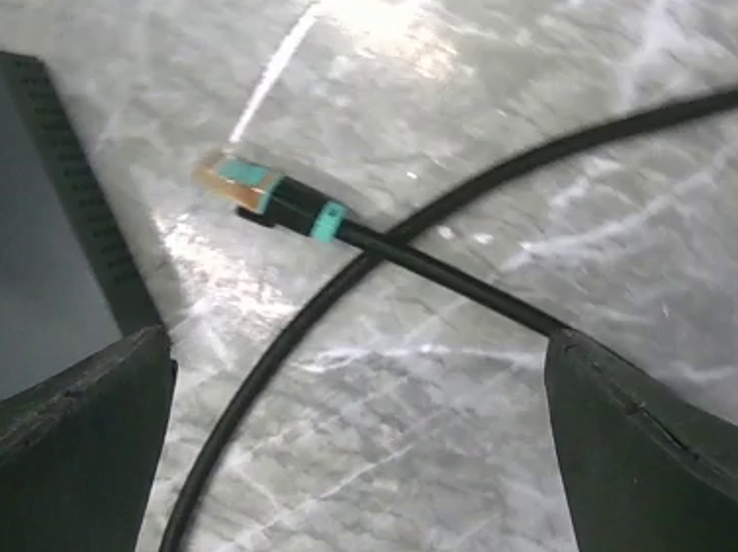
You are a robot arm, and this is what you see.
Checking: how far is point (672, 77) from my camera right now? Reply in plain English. The depth is 20.9 cm.
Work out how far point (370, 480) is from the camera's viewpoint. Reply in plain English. Around 24.4 cm.
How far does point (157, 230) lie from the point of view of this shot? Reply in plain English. The camera is 24.3 cm from point (157, 230).
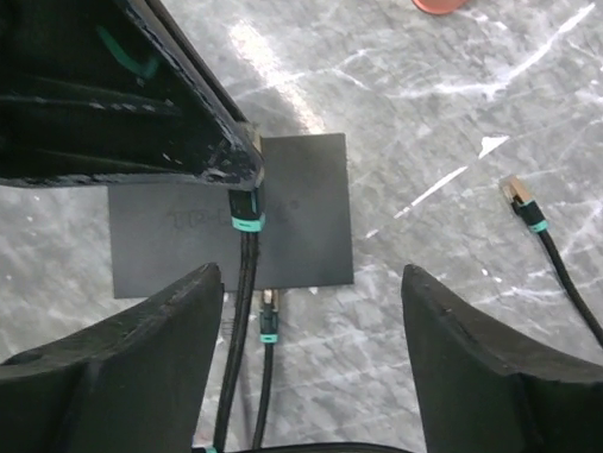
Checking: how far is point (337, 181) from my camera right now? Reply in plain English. The depth is 30.4 cm.
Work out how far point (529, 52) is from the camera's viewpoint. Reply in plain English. Around 32.1 cm.
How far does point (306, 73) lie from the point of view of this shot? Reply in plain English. The camera is 33.0 cm from point (306, 73).
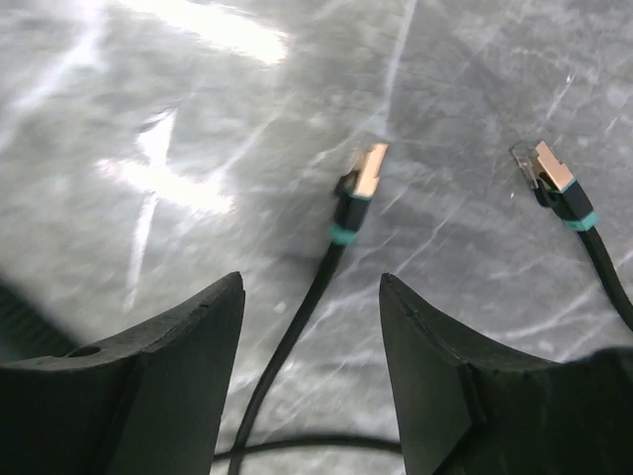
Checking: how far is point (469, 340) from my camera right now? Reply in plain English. The depth is 8.4 cm.
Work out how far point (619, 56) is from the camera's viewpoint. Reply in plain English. Around 14.2 cm.
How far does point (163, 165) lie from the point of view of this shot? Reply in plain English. The camera is 15.9 cm from point (163, 165).
